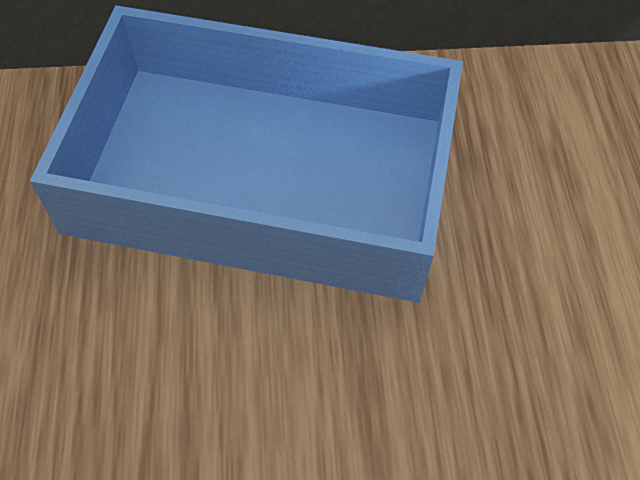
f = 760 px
- is the camera less than 10 inches away from point (173, 451)
- yes
- Judging from the image, how far is point (604, 52) from the tray at (256, 151)? Round it. Tell me briefly.
- Close to 6 inches.
- Let me know the depth of the tray at (256, 151). Round it. Answer in a sentence.
- It's 10 inches away.
- distance camera point (604, 52)
Round it. Answer in a sentence.
- That's 12 inches.
